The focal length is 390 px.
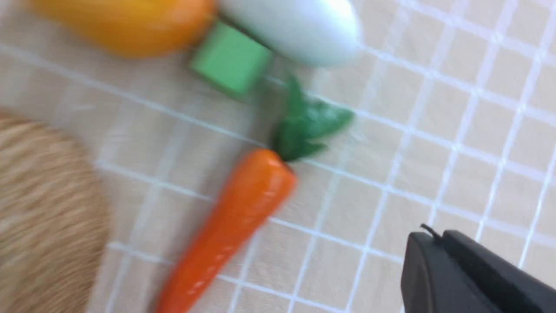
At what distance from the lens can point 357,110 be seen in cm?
29.8

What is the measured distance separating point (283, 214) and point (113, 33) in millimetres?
162

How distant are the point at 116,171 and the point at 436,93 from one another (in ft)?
0.805

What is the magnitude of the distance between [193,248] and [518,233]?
23.8 cm

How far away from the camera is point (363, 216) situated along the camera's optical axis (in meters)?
0.288

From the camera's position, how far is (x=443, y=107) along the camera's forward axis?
11.97 inches

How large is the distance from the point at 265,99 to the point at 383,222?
0.126 meters

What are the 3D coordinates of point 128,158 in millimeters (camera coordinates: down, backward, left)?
(-2, -280, 109)

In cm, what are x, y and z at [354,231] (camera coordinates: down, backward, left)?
(5.1, -28.6, -5.3)

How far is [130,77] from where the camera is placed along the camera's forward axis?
0.946 ft

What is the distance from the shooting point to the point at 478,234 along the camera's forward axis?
0.961 ft

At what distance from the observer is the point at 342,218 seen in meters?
0.286

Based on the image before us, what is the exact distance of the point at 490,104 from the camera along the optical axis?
1.009ft

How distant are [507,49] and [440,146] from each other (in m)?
0.100

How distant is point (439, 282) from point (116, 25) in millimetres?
231

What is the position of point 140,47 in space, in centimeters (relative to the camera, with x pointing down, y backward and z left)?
(-7.2, -24.8, 8.8)

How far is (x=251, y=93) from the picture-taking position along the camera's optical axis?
291 mm

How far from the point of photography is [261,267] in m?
0.278
